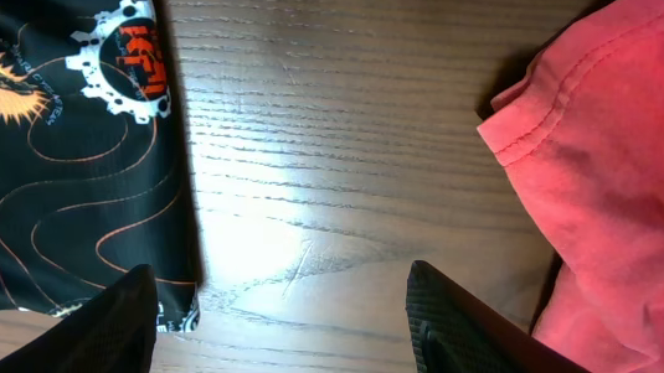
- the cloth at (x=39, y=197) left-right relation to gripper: left
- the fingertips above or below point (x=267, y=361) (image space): above
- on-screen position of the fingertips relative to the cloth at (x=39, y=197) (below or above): below
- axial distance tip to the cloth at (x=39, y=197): 7.2 cm
